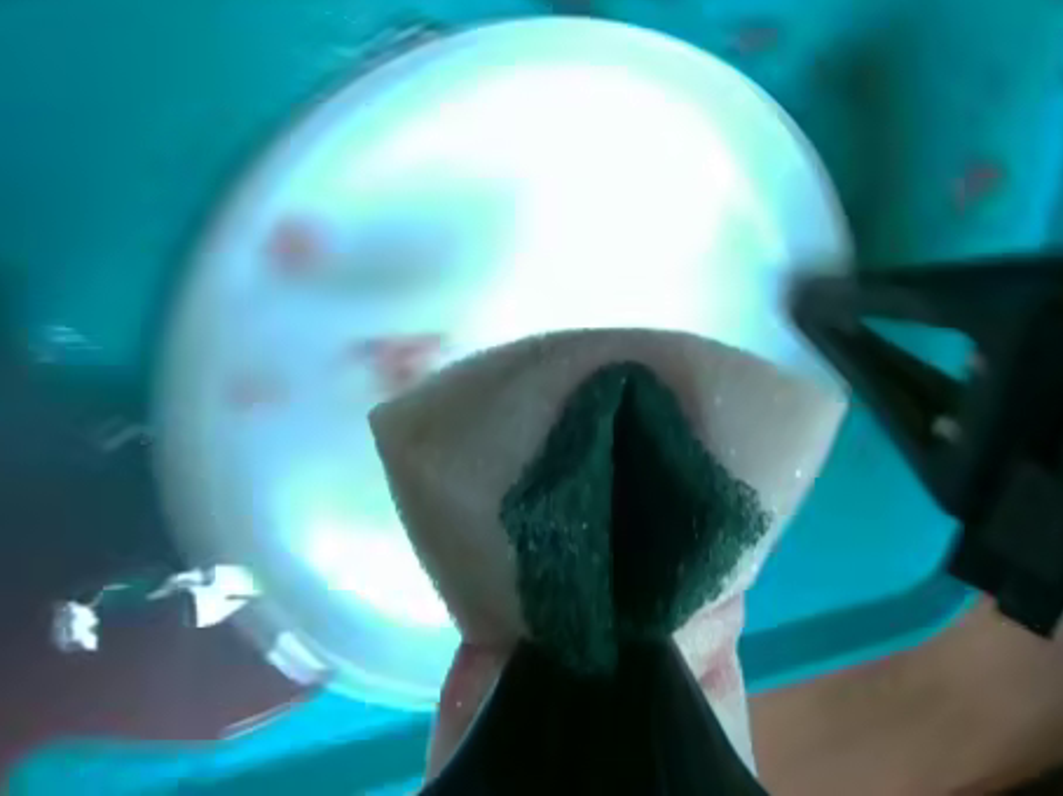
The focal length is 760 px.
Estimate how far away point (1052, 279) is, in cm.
19.6
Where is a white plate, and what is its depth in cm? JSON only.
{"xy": [551, 179], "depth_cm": 20.0}
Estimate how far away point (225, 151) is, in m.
0.166
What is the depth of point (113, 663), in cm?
19.4
